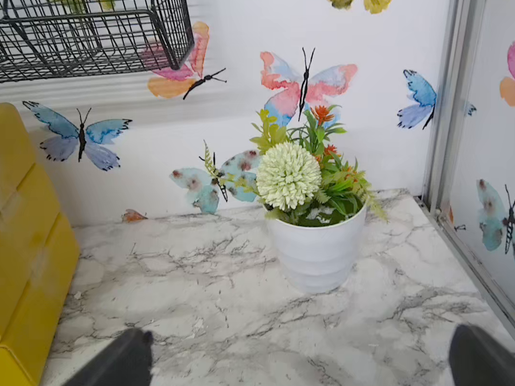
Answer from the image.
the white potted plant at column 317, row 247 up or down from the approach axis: down
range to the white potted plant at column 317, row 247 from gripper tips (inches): 10.2
